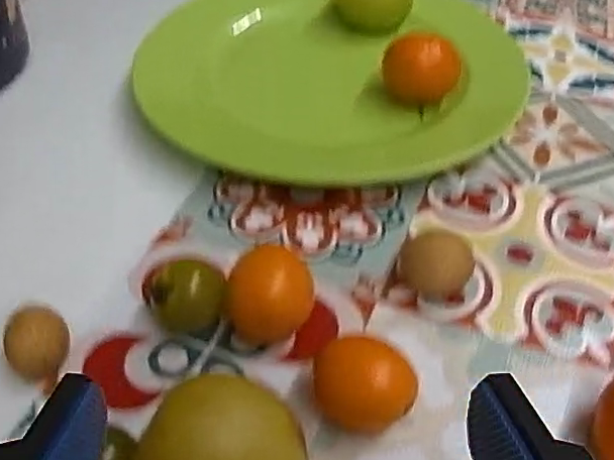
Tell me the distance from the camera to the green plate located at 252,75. ~35.0 centimetres
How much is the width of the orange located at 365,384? ~3.4 centimetres
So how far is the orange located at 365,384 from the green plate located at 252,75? ~21.3 centimetres
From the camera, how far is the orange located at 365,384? ~18.8 centimetres
